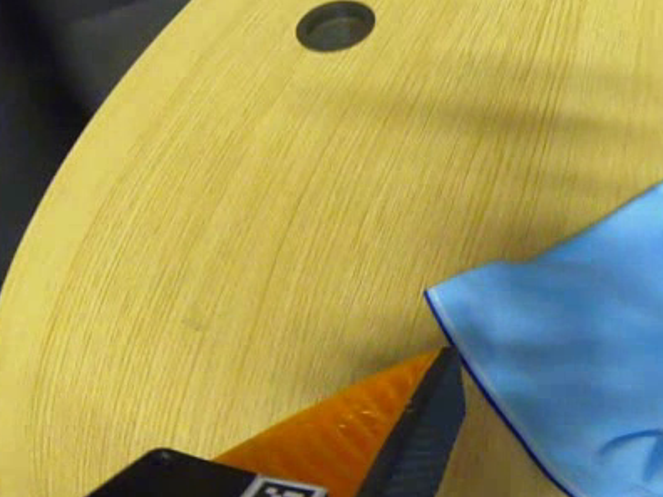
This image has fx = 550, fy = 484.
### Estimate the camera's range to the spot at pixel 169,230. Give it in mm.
308 millimetres

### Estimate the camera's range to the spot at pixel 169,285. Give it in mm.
294 millimetres

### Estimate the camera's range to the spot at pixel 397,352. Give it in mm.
245 millimetres

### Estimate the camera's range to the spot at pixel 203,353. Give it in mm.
273 millimetres

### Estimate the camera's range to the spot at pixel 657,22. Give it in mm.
281 millimetres

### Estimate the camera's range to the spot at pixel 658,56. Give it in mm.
270 millimetres

